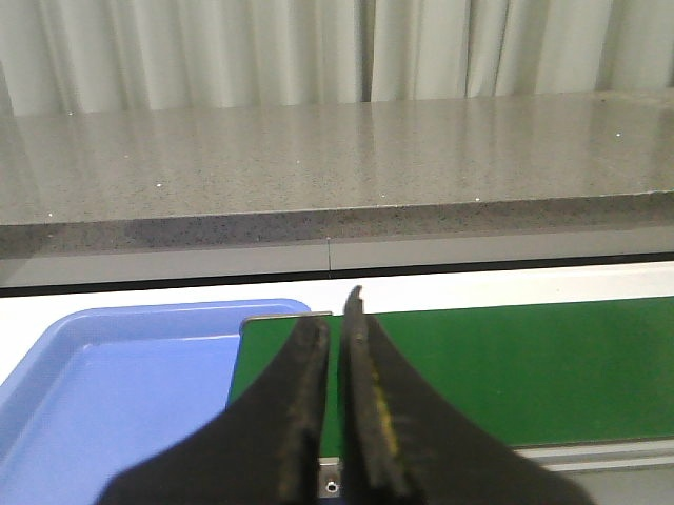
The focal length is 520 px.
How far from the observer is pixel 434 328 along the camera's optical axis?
42.3cm

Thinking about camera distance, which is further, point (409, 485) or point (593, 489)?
point (593, 489)

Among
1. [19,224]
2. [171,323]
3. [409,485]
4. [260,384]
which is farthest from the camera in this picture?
[19,224]

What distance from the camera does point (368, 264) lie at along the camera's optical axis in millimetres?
637

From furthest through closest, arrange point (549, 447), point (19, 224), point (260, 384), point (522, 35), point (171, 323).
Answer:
point (522, 35)
point (19, 224)
point (171, 323)
point (549, 447)
point (260, 384)

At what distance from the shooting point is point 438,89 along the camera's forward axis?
43.67 inches

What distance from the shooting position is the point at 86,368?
498 mm

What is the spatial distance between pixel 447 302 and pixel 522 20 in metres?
0.74

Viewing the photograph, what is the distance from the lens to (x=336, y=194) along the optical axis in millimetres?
640

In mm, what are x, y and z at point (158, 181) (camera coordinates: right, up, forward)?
(-244, 65, 704)

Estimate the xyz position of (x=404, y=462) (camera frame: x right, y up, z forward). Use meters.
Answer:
(0.008, -0.029, 0.064)

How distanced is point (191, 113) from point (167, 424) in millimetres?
800

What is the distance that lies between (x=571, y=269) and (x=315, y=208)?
0.32 m

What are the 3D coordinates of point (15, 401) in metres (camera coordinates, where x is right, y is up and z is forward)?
(-0.269, -0.144, 0.434)

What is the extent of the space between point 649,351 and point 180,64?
100.2 centimetres

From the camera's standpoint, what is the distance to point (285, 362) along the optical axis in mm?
92

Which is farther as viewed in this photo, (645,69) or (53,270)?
(645,69)

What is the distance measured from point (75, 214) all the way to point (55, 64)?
2.072 ft

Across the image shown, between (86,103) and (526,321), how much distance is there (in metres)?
1.00

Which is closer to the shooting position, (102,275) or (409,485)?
(409,485)

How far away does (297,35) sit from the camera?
1.05 meters

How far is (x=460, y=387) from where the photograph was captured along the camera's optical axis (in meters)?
0.36

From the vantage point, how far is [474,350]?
39.6cm
